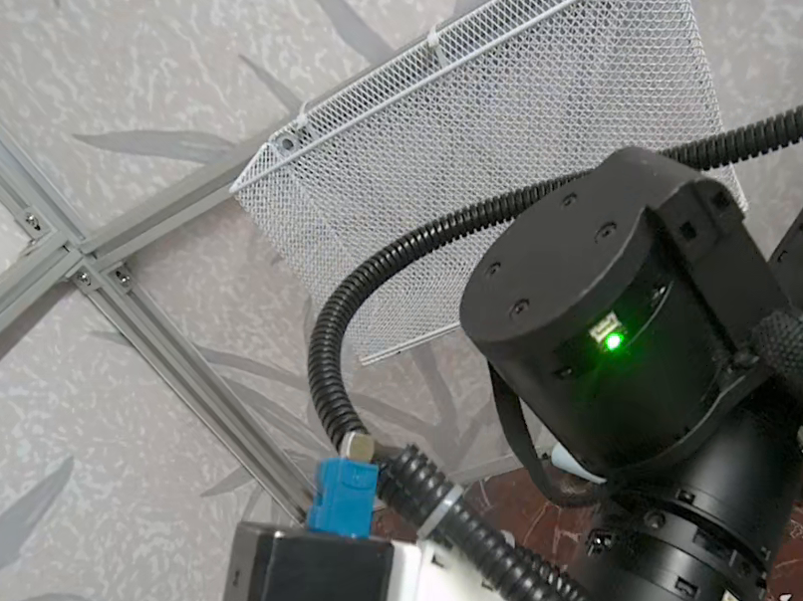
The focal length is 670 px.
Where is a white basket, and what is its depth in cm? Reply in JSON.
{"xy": [566, 73], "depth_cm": 51.7}
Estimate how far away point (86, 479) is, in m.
0.645
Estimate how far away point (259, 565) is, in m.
0.135
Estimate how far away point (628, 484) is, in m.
0.196
